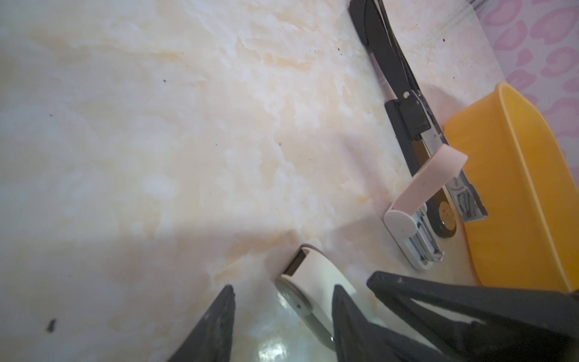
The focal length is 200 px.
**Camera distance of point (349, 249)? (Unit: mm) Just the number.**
159

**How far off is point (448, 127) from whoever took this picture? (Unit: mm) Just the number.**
270

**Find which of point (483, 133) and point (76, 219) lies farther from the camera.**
point (483, 133)

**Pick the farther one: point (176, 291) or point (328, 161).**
point (328, 161)

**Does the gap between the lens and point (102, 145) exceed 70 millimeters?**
Yes.

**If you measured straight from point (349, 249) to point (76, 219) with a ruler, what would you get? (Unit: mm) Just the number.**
167

